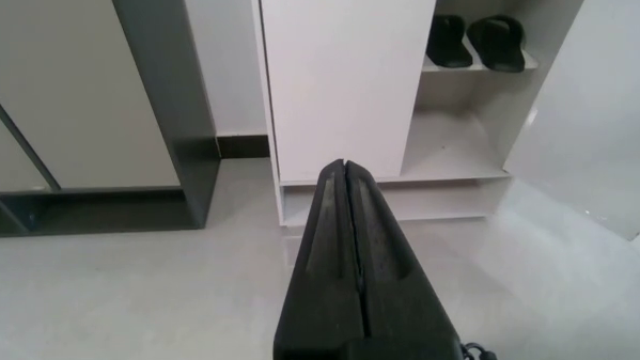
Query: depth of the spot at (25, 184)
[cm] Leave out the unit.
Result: 62.6
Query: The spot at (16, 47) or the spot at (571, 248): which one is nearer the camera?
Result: spot at (16, 47)
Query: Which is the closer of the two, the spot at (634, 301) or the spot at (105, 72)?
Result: spot at (105, 72)
